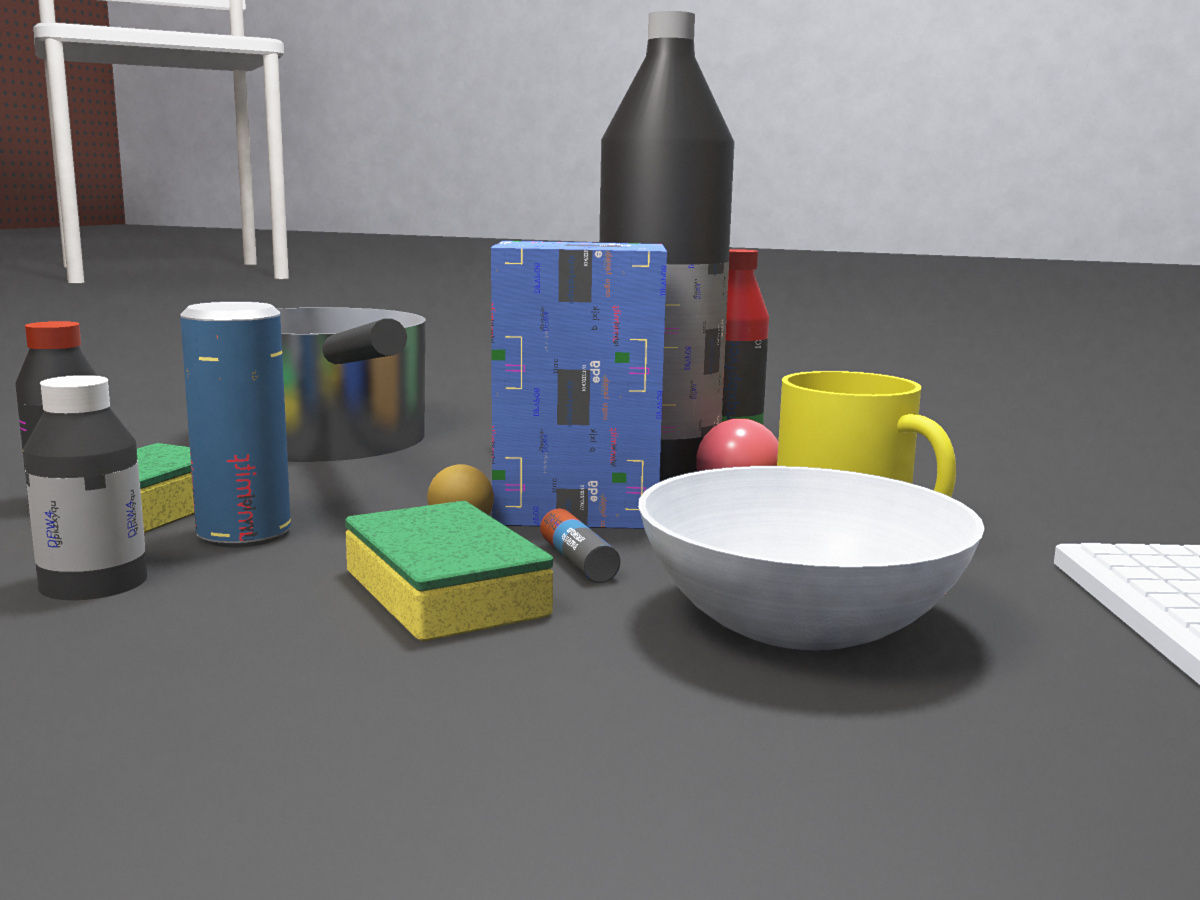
distance from camera to the pot @ (352, 393)?
A. 171.5 centimeters
B. 55.6 centimeters
C. 117.8 centimeters
D. 81.0 centimeters
Answer: D
What's the distance to point (366, 370) from the camera position?
A. 81.2 centimeters
B. 174.5 centimeters
Answer: A
Give me the range from the camera to the bowl @ (811, 533).
A. 36.9 centimeters
B. 58.8 centimeters
Answer: B
How far off is the can @ (236, 422) from whoever took this picture?
A. 60.3 centimeters
B. 41.1 centimeters
C. 88.4 centimeters
D. 28.1 centimeters
Answer: A
Can you tell me whether point (796, 99) or the bottle @ (84, 494) is closer to the camera?
A. point (796, 99)
B. the bottle @ (84, 494)
Answer: B
Find the depth of point (1184, 23).
A. 63.9 centimeters
B. 309.1 centimeters
C. 140.6 centimeters
Answer: B
how far away is point (187, 492) from the camera in this shot
A. 94.4 centimeters
B. 67.2 centimeters
Answer: B
Tell me how much more distant point (798, 96) is than point (498, 791).
A. 142.5 centimeters
B. 308.4 centimeters
C. 667.3 centimeters
Answer: B
